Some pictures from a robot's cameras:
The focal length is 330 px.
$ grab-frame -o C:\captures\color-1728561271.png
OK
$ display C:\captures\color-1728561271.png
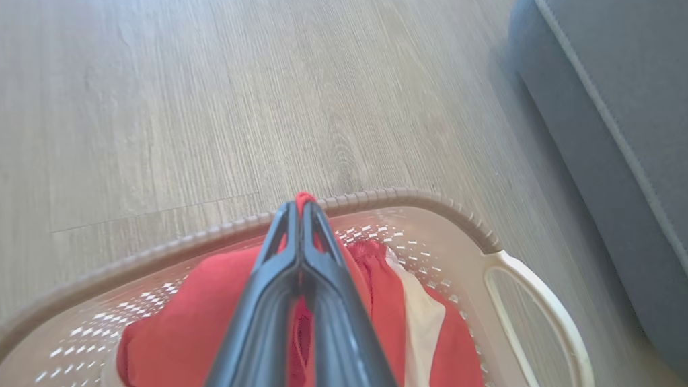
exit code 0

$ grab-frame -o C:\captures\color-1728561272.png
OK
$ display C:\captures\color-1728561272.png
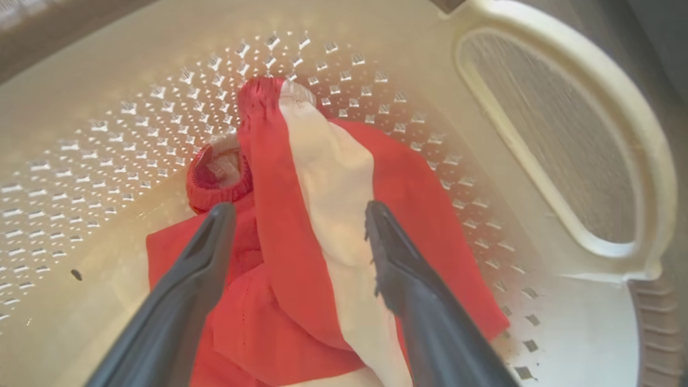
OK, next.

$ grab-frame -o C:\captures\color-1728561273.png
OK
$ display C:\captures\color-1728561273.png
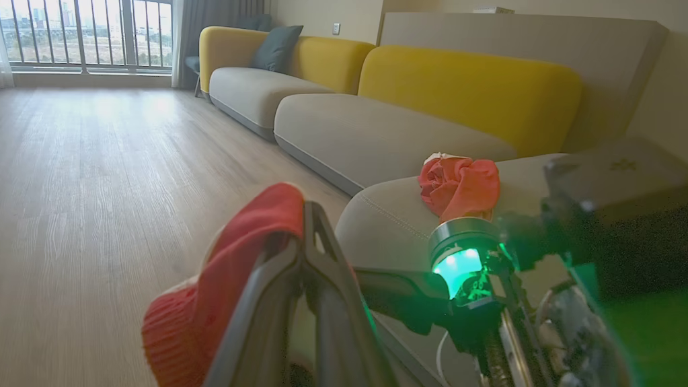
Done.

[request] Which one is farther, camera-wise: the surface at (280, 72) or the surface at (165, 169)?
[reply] surface at (280, 72)
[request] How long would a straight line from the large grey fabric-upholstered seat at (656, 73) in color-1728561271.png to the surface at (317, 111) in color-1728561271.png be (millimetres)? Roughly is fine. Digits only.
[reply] 340
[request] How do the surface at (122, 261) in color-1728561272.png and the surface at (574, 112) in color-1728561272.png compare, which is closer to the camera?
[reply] surface at (122, 261) in color-1728561272.png
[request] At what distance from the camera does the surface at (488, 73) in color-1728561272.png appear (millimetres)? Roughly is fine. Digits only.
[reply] 320
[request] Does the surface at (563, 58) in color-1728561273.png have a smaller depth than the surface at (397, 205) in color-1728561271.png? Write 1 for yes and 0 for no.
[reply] 0
